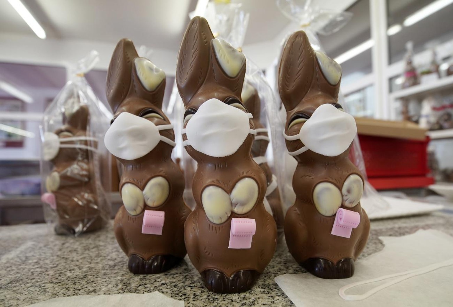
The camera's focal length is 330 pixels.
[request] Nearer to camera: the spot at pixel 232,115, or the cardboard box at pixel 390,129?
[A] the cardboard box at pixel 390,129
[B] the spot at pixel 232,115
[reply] B
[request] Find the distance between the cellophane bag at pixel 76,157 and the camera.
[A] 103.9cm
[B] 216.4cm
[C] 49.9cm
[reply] C
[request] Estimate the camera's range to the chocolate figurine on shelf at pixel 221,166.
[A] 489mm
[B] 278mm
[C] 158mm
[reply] B
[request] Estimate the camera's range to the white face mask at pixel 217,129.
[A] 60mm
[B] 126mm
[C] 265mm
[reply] C
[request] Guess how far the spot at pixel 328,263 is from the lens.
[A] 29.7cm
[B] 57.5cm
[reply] A
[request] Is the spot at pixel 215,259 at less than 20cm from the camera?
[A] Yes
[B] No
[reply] B
